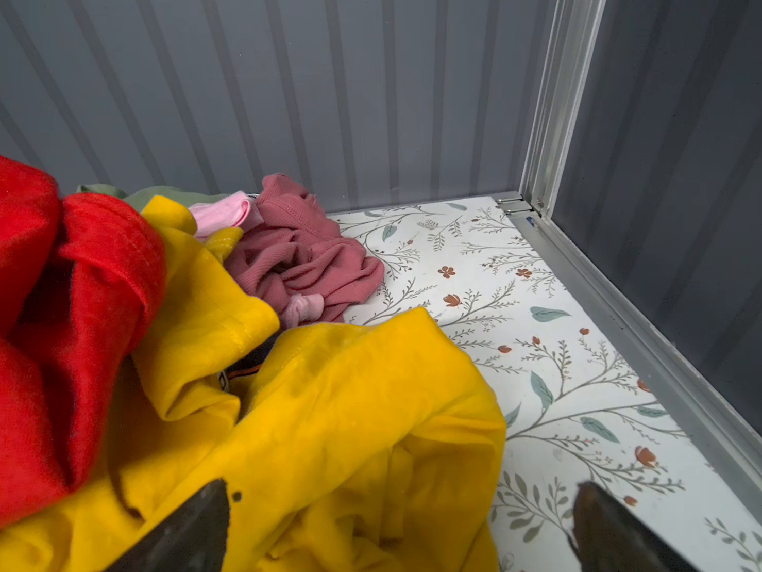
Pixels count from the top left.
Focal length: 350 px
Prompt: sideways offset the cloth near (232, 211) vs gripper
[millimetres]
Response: left by 124

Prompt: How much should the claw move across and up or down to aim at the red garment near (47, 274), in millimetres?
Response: left by 126 / up by 40

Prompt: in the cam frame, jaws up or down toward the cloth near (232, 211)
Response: up

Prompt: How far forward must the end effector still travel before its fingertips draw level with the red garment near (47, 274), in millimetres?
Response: 55

